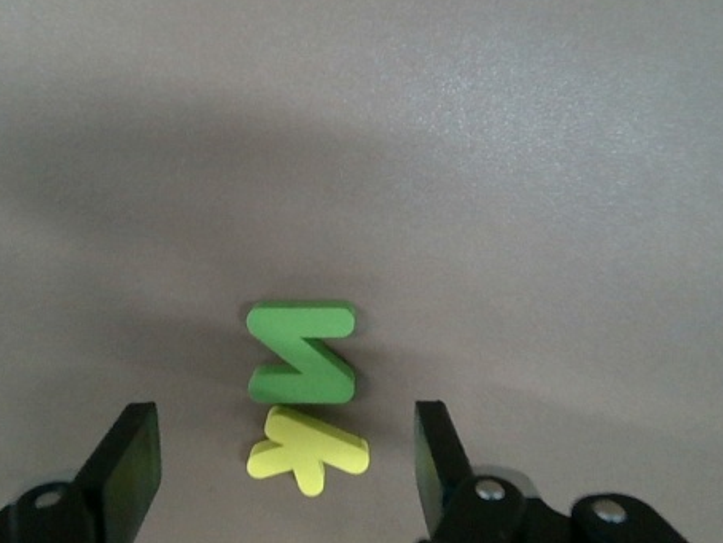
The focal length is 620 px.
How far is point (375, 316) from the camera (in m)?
0.189
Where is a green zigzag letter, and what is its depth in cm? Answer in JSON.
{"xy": [303, 351], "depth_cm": 18.3}
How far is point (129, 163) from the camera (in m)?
0.185
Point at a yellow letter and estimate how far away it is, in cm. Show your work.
Location: (309, 448)
Endpoints: (262, 440), (360, 473)
Span in the image = √((360 − 262)² + (473 − 440)²) = 103 px
True span ≈ 3.2 cm
Depth = focal length × true span / span in the image = 620 × 3.2 / 103 = 19.3 cm
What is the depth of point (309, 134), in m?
0.183
